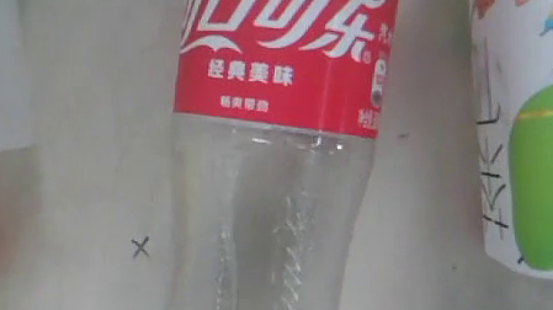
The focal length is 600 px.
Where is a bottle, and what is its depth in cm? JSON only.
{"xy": [287, 28], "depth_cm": 15.5}
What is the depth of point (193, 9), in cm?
16.6
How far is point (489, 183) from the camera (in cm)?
17.9
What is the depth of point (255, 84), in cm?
15.8
